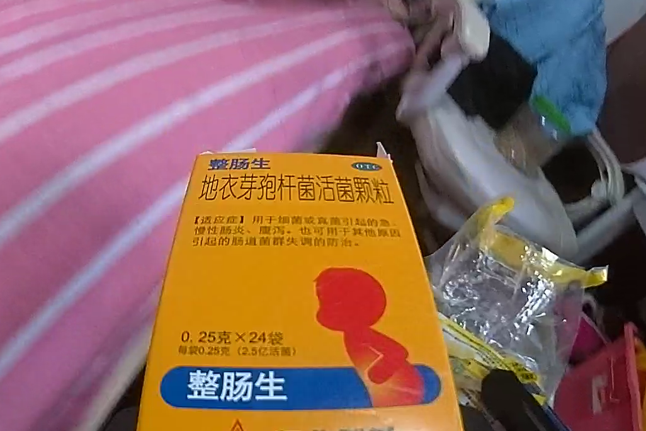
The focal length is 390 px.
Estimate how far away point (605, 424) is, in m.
0.478
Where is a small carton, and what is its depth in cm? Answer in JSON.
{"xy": [297, 386], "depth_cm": 8.2}
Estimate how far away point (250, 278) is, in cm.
9.9
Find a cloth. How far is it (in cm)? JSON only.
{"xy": [553, 19], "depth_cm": 76.9}
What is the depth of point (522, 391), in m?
0.142
